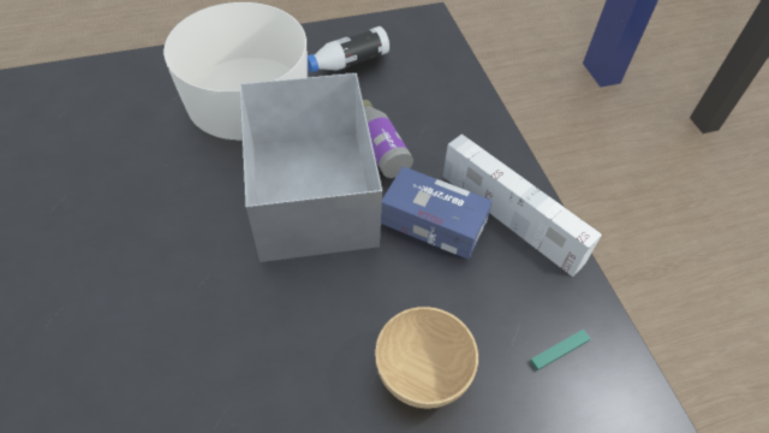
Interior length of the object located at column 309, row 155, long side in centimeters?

23 cm

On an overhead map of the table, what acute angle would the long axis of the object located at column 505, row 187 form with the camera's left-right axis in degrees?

46 deg

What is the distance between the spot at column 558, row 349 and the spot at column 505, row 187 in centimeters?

24 cm

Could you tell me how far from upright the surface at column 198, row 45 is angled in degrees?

4 deg

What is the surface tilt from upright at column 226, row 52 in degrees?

5 deg

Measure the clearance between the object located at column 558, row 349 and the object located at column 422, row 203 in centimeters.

17 cm

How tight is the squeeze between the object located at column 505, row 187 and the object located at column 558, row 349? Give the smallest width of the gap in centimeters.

9 cm

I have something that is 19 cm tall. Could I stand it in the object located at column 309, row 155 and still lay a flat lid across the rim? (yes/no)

no

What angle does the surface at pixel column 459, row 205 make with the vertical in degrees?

90 deg

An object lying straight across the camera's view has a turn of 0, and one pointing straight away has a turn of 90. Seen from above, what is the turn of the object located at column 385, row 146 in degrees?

66 deg

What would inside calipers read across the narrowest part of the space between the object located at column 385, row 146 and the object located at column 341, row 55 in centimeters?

12 cm

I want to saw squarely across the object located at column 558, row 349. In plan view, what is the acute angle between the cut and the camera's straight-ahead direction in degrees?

29 deg

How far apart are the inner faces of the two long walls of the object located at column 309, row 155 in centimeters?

17 cm

